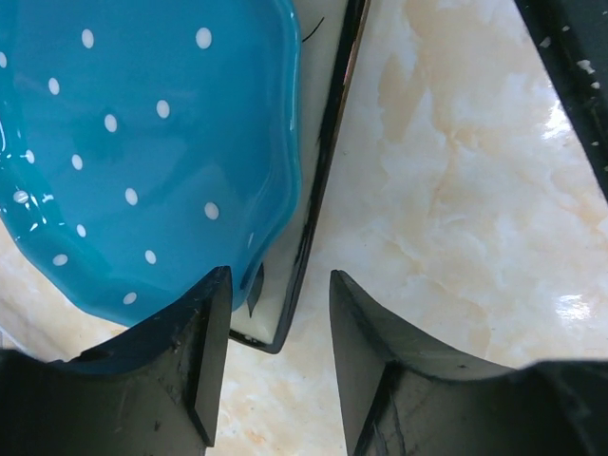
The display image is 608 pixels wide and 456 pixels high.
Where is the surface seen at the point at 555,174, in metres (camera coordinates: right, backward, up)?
(0.082, -0.139, 0.018)

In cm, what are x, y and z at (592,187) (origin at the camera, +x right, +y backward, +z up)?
(9.2, -13.6, 1.3)

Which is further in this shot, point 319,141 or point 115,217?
point 115,217

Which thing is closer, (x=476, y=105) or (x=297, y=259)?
(x=476, y=105)

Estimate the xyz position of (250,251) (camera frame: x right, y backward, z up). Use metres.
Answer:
(-0.020, -0.153, -0.009)

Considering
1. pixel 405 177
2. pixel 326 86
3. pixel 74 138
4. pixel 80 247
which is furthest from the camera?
pixel 80 247

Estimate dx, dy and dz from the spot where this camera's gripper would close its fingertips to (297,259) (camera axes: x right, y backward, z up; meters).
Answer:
(0.007, -0.020, 0.006)

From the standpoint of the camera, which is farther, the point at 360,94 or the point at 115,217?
the point at 115,217

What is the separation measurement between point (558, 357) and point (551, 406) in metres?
0.156

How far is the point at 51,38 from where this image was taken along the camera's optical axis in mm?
175

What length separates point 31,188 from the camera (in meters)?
0.211

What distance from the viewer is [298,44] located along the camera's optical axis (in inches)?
4.77

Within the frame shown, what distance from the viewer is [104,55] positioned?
165 millimetres

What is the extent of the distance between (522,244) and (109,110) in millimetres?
174

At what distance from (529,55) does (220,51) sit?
0.100 m

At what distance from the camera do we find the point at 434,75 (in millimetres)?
143

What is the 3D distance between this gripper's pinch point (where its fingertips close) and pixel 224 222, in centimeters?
3.4

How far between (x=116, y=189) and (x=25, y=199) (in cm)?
6.8

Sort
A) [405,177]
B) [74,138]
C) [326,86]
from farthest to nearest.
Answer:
[74,138], [405,177], [326,86]

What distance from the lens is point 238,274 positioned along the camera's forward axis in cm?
15.9

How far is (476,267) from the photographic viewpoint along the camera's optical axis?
16.0 cm

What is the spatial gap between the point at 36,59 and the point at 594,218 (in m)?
0.236

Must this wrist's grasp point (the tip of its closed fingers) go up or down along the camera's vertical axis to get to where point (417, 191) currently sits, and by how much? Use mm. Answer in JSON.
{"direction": "up", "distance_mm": 33}

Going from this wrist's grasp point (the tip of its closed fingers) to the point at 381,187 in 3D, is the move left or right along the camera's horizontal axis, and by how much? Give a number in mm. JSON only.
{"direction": "right", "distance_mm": 40}

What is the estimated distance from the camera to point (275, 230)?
13.8 cm

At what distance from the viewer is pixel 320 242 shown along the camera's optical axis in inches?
7.24

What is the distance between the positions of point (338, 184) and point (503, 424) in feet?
0.448
